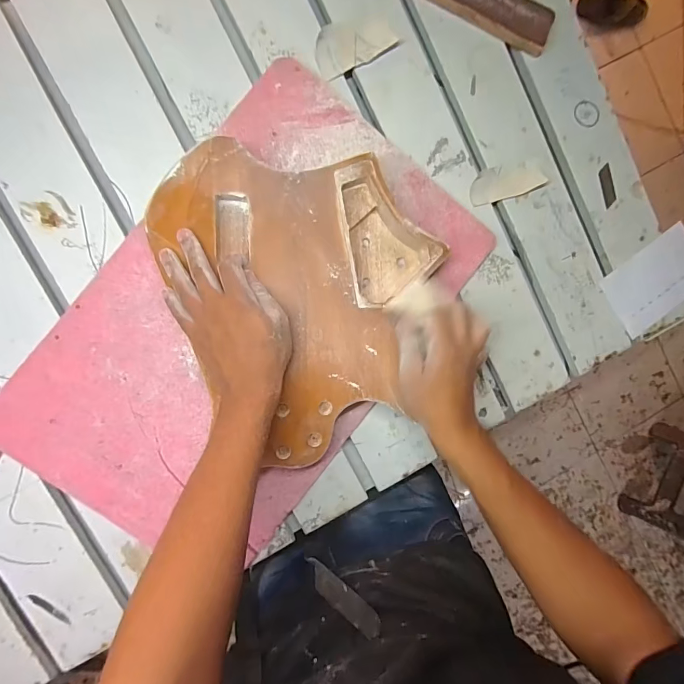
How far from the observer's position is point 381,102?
1.588 feet

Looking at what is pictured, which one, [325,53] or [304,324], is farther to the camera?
[325,53]

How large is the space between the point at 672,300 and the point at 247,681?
70.1 centimetres

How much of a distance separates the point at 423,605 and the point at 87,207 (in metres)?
0.561

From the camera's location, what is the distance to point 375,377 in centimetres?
43.4

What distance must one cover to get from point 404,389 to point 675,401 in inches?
60.28

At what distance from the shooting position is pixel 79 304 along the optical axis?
444 mm

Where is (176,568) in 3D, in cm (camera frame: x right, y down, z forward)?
(-10.8, 14.8, 25.5)

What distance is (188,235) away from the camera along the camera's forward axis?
0.400 metres

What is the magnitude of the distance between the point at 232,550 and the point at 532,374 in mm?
417

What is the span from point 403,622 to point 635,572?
152.7cm

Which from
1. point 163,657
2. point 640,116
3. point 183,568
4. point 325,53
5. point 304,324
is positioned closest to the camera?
point 163,657

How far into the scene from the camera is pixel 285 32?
18.42 inches

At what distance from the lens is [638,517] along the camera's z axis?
1.344m

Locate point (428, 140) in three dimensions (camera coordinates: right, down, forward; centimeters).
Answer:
(10.8, -24.8, 49.0)

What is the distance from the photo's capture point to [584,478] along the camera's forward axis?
4.488 feet

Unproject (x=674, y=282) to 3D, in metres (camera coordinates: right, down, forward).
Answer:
(0.456, -0.081, 0.527)

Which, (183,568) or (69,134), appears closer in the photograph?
(183,568)

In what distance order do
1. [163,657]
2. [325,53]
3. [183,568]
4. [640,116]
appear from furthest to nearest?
1. [640,116]
2. [325,53]
3. [183,568]
4. [163,657]

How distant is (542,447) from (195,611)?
1389 mm

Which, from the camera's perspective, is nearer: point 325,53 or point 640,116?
point 325,53

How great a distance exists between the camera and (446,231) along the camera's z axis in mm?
484

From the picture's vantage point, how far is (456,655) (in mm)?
301
